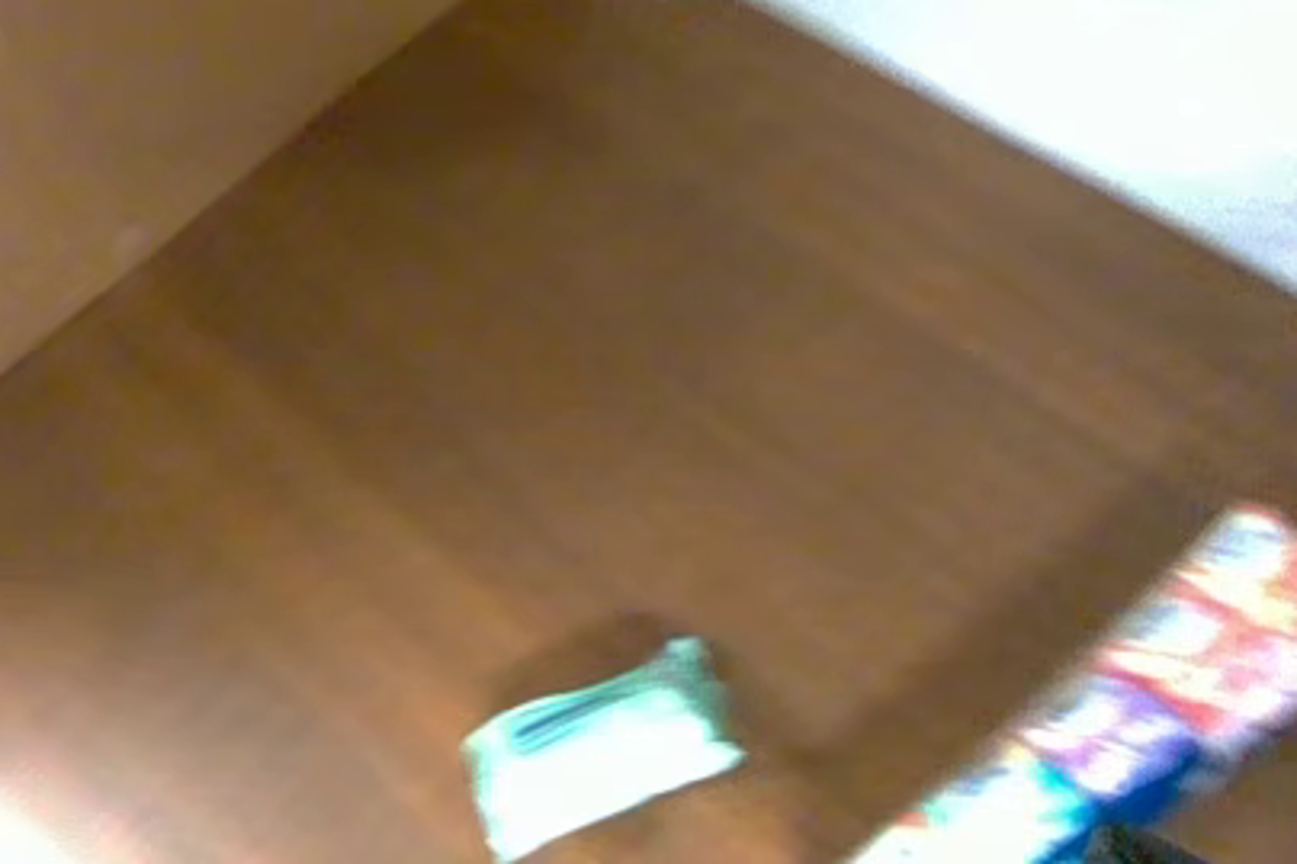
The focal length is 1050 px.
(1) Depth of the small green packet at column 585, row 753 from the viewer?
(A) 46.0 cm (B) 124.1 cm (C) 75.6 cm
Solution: A
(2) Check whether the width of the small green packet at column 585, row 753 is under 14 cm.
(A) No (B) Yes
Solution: B
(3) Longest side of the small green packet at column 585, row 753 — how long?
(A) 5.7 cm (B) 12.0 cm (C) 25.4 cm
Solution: B
